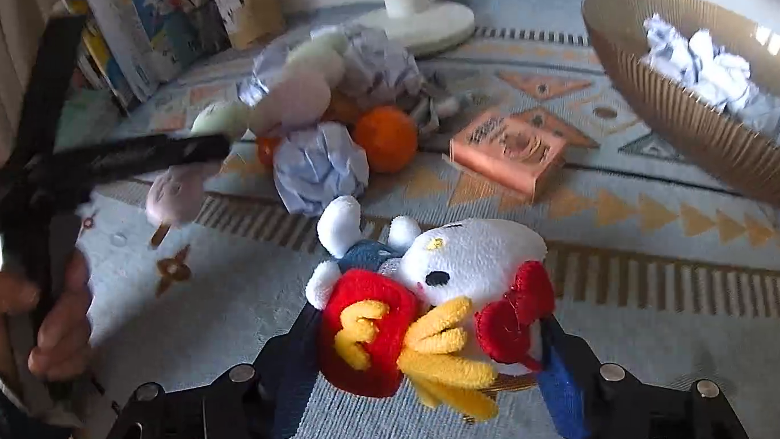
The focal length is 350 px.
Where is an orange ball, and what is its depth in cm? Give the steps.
Position in the image: (385, 131)
Edges: (371, 110), (404, 167)
Span in the image = √((404 - 371)² + (167 - 110)²) = 66 px
Actual span ≈ 4.0 cm
Distance from the camera = focal length · actual span / span in the image = 350 · 4.0 / 66 = 21.2 cm
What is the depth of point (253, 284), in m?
0.18
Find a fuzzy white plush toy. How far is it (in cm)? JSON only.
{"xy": [489, 262], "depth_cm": 9.1}
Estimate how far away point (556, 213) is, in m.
0.18
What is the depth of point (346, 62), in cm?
21.8
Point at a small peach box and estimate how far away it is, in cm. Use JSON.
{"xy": [502, 149], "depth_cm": 19.0}
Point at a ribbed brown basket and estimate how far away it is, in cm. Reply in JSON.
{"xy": [716, 141], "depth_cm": 12.4}
